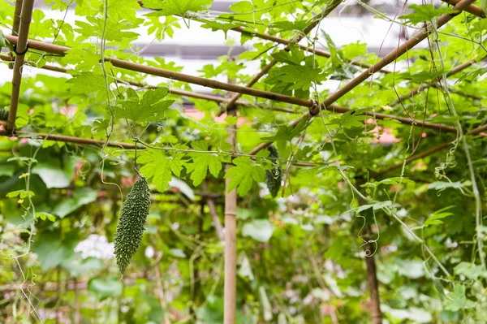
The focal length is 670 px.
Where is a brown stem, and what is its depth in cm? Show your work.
Position in the image: (213, 214)
Opposite edges: (204, 181), (222, 240)
Apparent span = √((222 − 204)² + (240 − 181)²) = 62 px
True span ≈ 24.5 cm
Distance = focal length × true span / apparent span = 670 × 24.5 / 62 = 264.8 cm
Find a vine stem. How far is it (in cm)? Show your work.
Position in the image: (469, 162)
Opposite edges: (435, 28), (485, 265)
Apparent span = √((485 − 435)² + (265 − 28)²) = 242 px
True span ≈ 53.6 cm
Distance = focal length × true span / apparent span = 670 × 53.6 / 242 = 148.4 cm
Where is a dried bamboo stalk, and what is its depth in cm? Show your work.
Position in the image: (303, 48)
Opposite edges: (232, 28), (391, 72)
Apparent span = √((391 − 232)² + (72 − 28)²) = 165 px
True span ≈ 44.6 cm
Distance = focal length × true span / apparent span = 670 × 44.6 / 165 = 181.1 cm
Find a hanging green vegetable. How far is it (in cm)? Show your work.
Position in the image: (131, 222)
Opposite edges: (120, 271), (143, 175)
Apparent span = √((143 − 120)² + (271 − 175)²) = 99 px
True span ≈ 19.6 cm
Distance = focal length × true span / apparent span = 670 × 19.6 / 99 = 132.6 cm
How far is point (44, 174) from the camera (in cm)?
231.8
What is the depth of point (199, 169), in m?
1.626
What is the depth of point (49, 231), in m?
2.470
